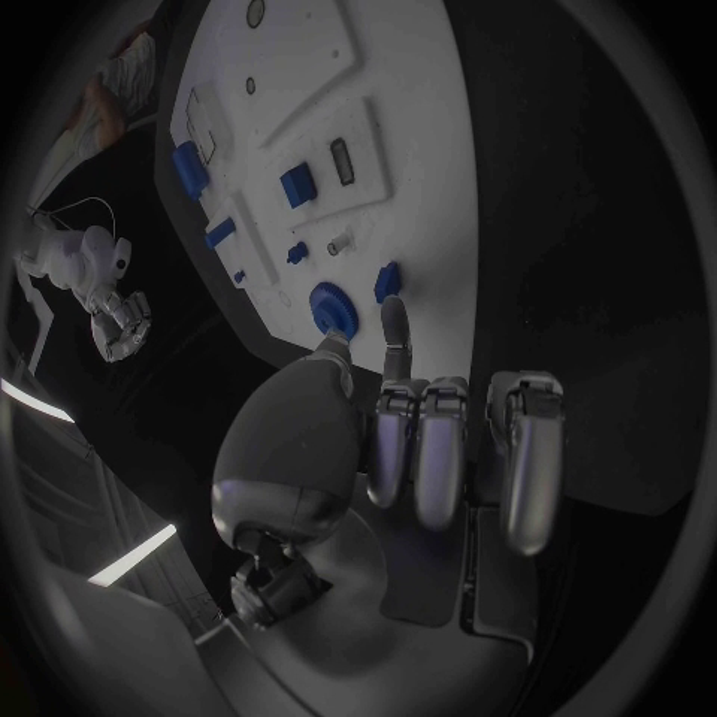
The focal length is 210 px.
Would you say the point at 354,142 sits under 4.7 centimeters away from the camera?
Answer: No.
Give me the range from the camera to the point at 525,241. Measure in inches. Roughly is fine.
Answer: 3 inches.
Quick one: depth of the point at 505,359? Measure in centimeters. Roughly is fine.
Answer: 14 centimeters.
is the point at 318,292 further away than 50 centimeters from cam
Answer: No.
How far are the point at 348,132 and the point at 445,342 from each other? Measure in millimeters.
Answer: 142 millimeters.
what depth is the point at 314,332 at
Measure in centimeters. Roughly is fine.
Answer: 29 centimeters.
